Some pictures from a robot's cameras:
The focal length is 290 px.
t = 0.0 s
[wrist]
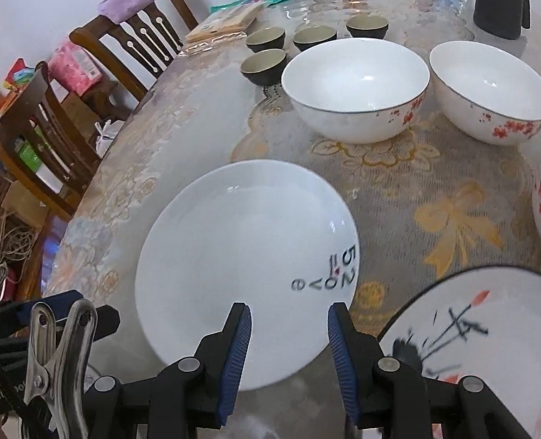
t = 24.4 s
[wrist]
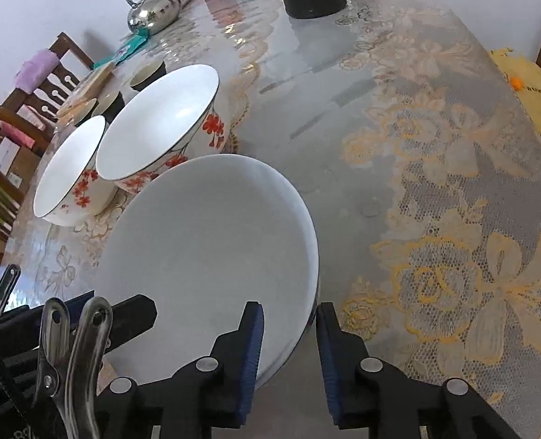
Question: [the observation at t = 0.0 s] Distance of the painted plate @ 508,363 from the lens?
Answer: 11.7 cm.

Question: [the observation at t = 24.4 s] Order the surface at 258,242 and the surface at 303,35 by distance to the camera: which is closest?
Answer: The surface at 258,242.

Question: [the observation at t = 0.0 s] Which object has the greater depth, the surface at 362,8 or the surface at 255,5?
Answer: The surface at 255,5.

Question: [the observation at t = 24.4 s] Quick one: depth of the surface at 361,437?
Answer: 11.2 cm.

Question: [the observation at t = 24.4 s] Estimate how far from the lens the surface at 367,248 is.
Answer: 16.1 cm.

